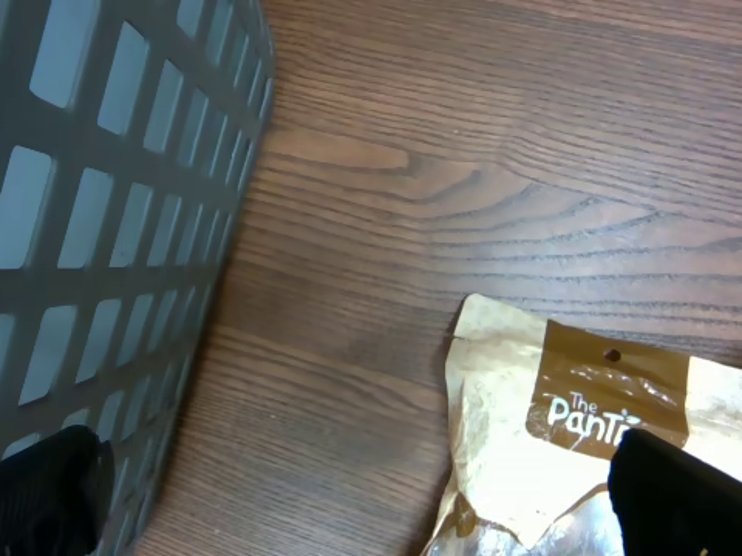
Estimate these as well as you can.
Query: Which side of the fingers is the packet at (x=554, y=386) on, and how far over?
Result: 4.0 in to the right.
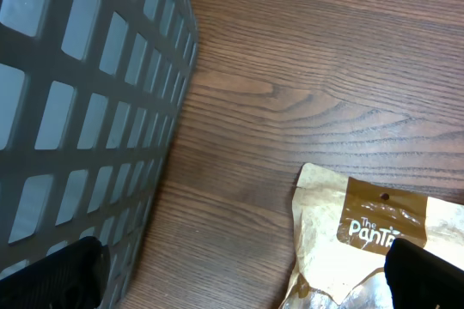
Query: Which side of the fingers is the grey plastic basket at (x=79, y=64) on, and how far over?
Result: 2.9 in to the left.
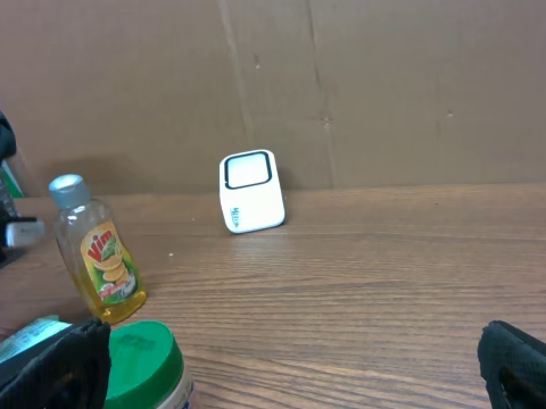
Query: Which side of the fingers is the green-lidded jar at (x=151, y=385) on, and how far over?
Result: 3.7 in to the left.
